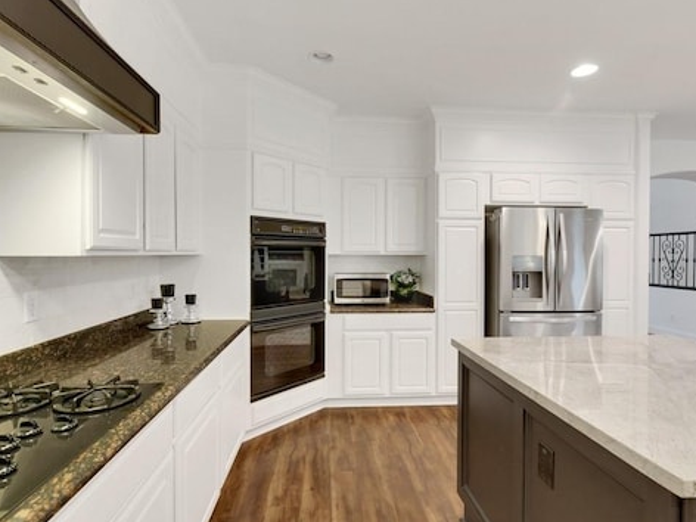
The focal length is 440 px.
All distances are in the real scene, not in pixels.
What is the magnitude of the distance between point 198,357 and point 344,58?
2.12 meters

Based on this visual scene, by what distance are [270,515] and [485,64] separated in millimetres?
3059

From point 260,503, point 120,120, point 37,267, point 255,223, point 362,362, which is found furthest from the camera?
point 362,362

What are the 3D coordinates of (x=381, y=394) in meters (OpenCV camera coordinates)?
(0.29, 1.18, 3.90)

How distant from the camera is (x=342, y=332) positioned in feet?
12.6

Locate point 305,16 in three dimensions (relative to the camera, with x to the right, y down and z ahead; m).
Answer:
(-0.23, -1.34, 2.42)

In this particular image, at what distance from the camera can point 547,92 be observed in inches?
137

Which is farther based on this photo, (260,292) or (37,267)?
(260,292)

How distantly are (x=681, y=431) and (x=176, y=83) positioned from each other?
2793 millimetres

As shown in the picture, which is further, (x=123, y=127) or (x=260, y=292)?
(x=260, y=292)

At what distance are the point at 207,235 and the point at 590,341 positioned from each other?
2.46m

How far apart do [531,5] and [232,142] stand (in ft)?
6.64

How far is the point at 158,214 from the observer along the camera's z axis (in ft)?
7.59

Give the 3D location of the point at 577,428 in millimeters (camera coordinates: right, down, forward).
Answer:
(636, 464, 1222)

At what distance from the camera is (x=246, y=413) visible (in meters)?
3.05

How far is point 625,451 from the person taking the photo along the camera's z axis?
3.38 feet

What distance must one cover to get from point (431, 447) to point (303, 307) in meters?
1.39

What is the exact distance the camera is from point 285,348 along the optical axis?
342cm

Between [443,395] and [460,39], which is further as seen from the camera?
[443,395]

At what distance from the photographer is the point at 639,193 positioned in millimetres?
4059

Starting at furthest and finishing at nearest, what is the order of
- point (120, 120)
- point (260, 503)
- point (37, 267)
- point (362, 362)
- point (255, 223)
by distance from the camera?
1. point (362, 362)
2. point (255, 223)
3. point (260, 503)
4. point (37, 267)
5. point (120, 120)

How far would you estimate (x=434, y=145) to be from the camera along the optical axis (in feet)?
13.1

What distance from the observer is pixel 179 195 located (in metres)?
2.63
